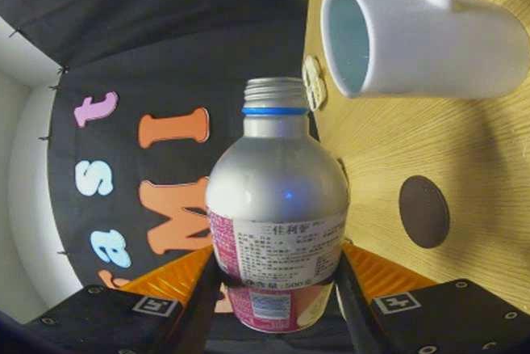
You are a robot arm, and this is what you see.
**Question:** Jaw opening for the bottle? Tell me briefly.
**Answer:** For the bottle, the width is 0.058 metres.

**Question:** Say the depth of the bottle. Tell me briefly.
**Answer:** In camera coordinates, the bottle has a depth of 0.094 metres.

